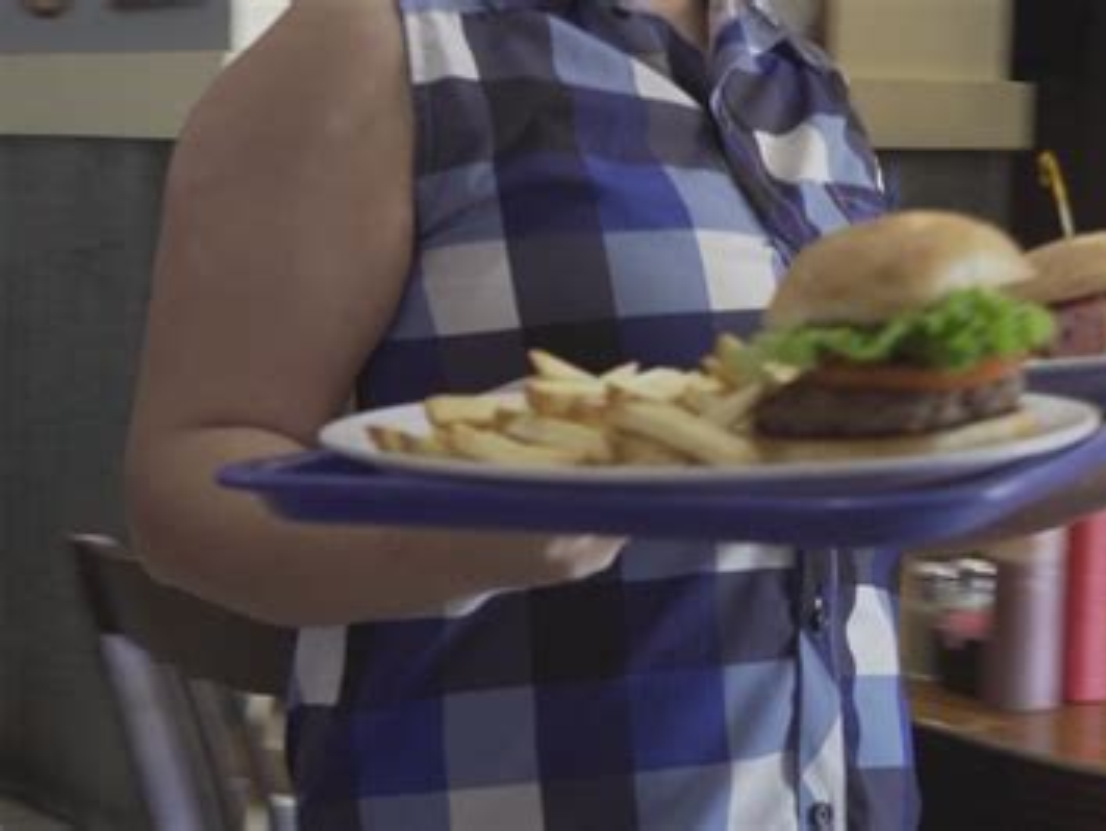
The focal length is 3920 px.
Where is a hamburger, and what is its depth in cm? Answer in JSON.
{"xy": [898, 338], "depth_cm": 160.0}
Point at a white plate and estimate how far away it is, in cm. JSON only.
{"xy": [757, 476], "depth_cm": 149.2}
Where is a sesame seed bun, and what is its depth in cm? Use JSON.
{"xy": [895, 270], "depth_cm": 161.8}
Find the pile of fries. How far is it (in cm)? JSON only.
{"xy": [601, 417], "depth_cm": 156.3}
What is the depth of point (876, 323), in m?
1.618
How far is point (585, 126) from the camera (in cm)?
176.9
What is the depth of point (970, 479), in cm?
150.1
